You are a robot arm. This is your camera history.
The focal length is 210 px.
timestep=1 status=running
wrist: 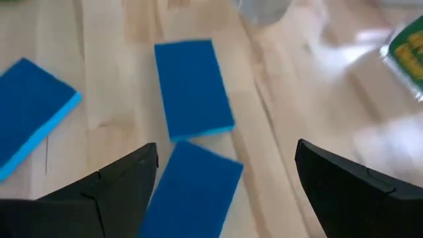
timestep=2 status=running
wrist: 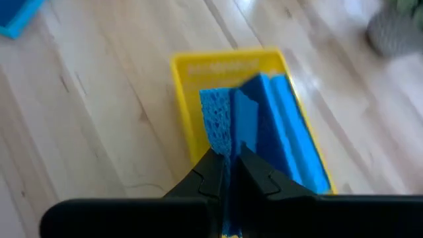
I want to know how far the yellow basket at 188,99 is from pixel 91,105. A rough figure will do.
around 9 centimeters

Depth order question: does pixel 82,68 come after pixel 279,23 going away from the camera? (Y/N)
N

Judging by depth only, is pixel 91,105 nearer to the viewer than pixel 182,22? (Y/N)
Y

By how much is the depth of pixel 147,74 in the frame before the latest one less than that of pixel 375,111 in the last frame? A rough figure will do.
9 centimeters

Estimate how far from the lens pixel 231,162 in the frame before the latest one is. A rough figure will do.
around 19 centimeters

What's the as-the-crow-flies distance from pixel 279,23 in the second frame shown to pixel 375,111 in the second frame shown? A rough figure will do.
around 20 centimeters

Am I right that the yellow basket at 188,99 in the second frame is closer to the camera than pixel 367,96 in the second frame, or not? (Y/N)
Y

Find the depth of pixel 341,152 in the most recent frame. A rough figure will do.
around 27 centimeters

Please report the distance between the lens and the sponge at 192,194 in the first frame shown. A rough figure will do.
around 18 centimeters

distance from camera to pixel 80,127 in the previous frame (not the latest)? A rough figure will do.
around 20 centimeters

